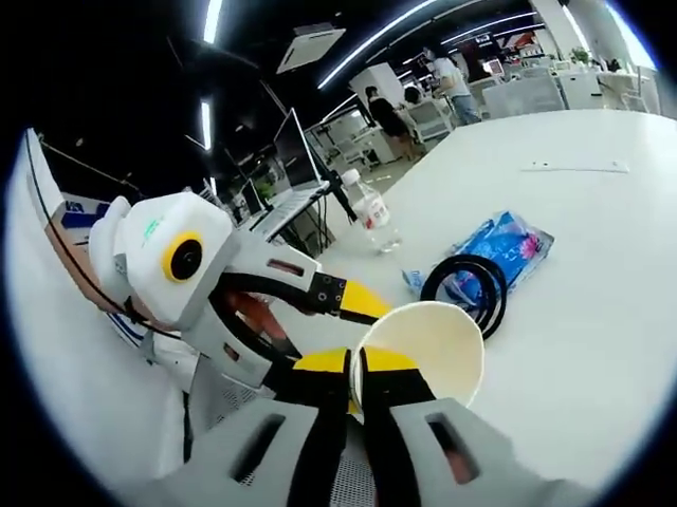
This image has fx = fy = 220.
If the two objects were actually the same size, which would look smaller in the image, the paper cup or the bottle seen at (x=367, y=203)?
the bottle
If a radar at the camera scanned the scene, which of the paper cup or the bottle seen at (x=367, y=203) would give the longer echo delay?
the bottle
